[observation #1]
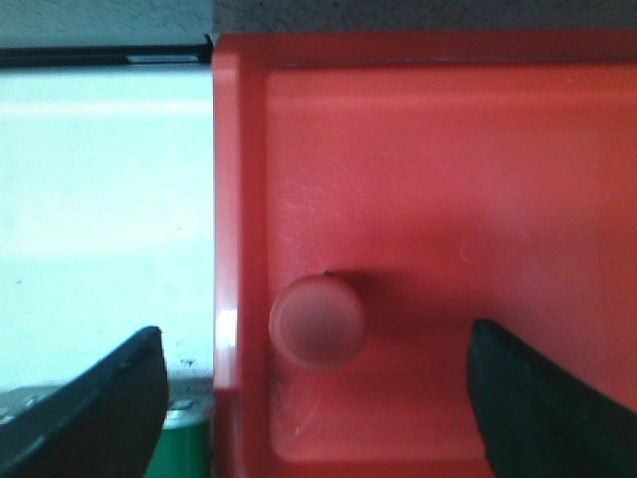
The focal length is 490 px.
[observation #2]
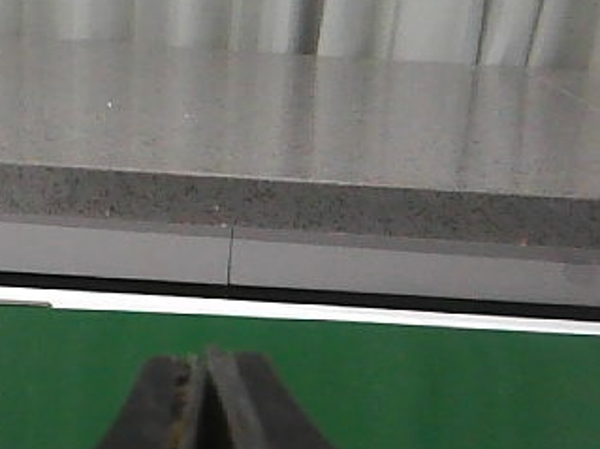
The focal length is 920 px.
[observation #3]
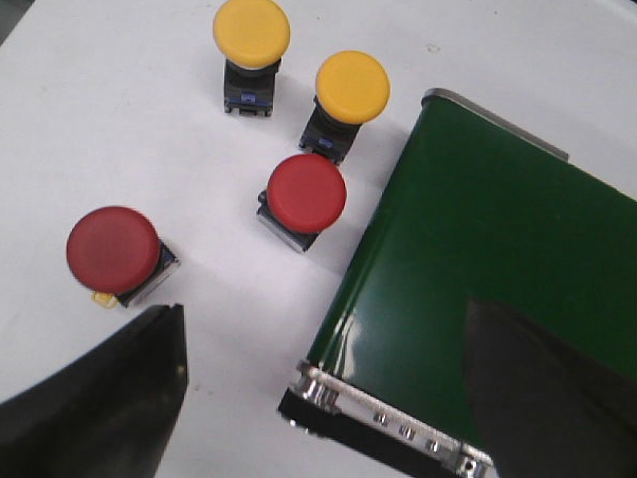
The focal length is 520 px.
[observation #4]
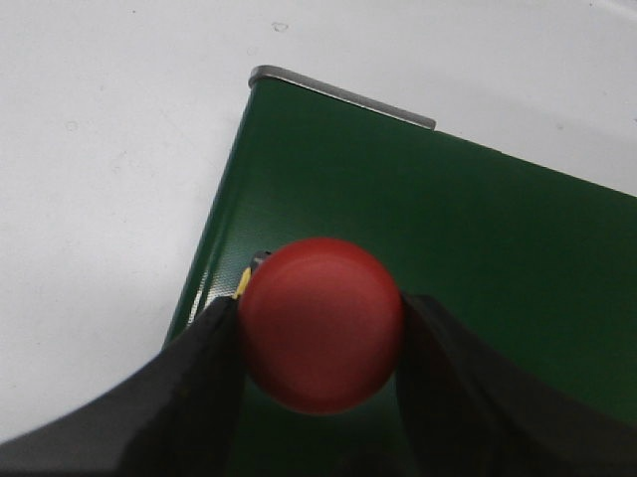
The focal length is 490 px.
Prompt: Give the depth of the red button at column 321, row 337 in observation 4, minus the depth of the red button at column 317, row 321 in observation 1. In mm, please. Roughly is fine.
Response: -79 millimetres

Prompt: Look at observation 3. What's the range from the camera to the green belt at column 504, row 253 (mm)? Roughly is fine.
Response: 262 millimetres

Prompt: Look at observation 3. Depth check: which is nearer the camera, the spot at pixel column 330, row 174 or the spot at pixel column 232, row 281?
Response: The spot at pixel column 330, row 174

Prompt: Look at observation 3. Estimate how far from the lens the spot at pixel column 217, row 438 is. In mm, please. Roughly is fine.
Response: 296 millimetres

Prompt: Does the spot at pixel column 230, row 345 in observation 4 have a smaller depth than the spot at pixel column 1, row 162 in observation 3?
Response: Yes

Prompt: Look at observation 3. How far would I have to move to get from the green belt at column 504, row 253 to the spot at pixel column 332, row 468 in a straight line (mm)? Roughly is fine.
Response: 156 millimetres

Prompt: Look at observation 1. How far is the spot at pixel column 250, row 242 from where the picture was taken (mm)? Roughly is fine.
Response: 242 millimetres

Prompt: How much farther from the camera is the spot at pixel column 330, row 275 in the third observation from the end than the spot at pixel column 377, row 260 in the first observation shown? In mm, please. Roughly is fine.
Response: 415 millimetres

